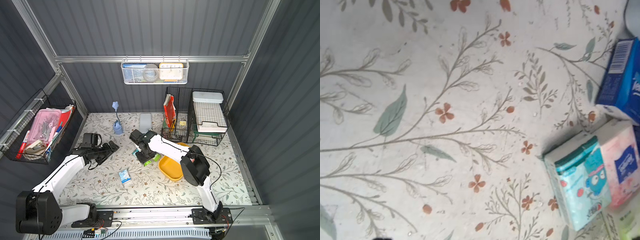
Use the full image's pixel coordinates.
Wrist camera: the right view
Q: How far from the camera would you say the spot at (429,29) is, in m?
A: About 0.179m.
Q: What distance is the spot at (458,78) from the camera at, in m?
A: 0.192m, roughly.
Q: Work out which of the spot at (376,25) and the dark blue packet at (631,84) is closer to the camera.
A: The spot at (376,25) is in front.
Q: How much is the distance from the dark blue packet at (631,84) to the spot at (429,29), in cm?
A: Around 19.9cm.
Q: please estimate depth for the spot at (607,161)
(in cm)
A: The depth is 23.6cm.
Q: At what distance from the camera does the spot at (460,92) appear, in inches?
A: Somewhere near 7.6in.
